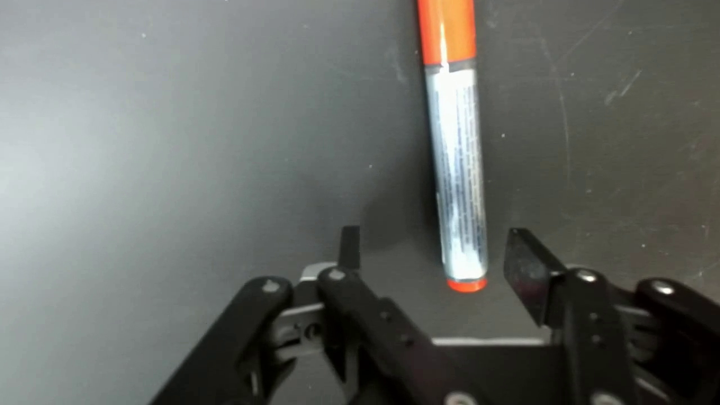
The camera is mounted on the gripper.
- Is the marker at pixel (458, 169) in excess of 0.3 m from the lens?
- Nope
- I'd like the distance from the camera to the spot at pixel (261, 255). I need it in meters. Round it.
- 0.18 m
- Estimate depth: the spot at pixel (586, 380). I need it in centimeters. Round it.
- 7 cm
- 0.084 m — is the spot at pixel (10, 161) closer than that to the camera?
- Nope
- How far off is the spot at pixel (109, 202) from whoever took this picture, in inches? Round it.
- 6 in
